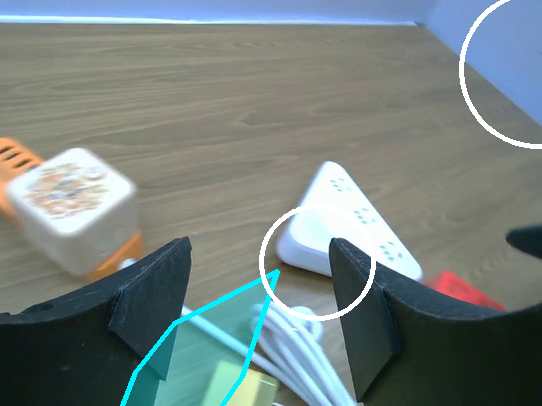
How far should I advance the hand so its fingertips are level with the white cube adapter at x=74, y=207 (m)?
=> 0.044
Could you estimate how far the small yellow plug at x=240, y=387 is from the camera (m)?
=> 0.220
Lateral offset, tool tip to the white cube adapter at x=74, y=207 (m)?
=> left by 0.114
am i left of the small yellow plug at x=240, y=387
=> No
